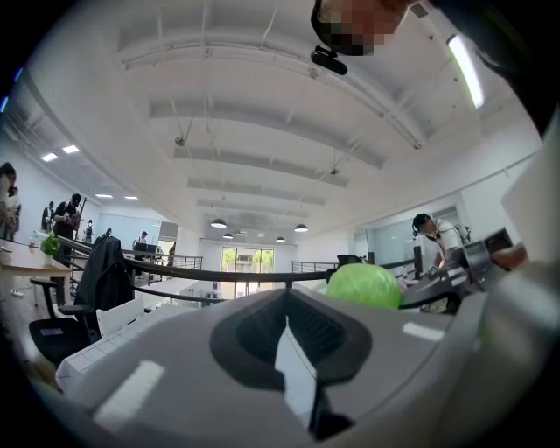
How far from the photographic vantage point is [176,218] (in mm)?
3780

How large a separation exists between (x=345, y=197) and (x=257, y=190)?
3.15 meters

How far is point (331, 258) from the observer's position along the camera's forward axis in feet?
16.56

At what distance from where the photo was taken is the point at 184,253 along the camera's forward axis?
15.240 ft

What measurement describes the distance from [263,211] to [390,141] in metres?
4.89

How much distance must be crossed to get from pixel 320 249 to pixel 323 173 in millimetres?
3188

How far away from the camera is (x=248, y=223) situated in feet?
20.59

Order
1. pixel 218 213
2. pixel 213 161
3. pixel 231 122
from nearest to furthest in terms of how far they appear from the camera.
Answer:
pixel 231 122, pixel 213 161, pixel 218 213

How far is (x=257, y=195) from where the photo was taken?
15.368 ft

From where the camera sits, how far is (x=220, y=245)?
594.1 centimetres

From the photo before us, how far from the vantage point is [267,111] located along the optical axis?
197.6 cm

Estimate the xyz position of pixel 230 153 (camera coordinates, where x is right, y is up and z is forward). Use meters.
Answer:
(-1.384, 1.873, 3.098)

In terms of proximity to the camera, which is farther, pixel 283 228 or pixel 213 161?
pixel 283 228

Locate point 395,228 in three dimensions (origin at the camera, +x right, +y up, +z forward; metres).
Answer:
(4.233, -0.150, 4.166)

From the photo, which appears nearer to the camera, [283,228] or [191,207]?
[191,207]

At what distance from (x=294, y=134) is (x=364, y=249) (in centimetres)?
495.6

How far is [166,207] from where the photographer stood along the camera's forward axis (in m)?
3.18
